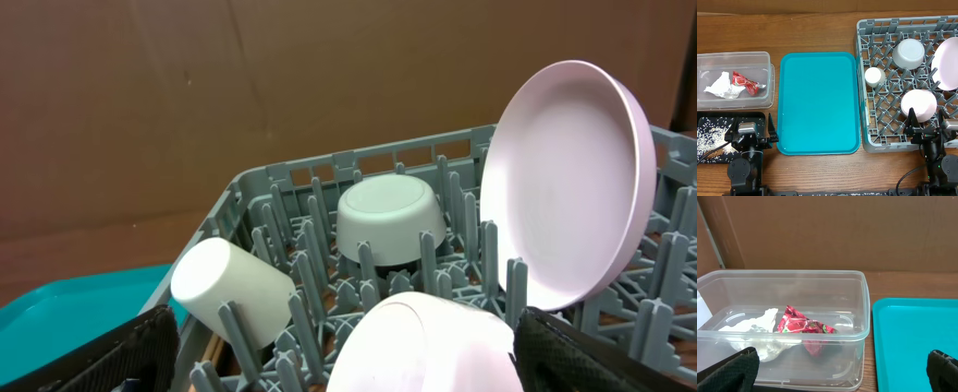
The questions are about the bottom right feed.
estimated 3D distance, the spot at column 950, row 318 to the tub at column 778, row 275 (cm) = 37.0
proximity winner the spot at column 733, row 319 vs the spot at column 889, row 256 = spot at column 733, row 319
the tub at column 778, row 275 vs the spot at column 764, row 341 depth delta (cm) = 11.9
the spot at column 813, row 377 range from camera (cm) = 26.3
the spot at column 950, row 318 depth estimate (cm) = 34.9
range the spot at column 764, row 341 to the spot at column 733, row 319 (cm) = 19.8
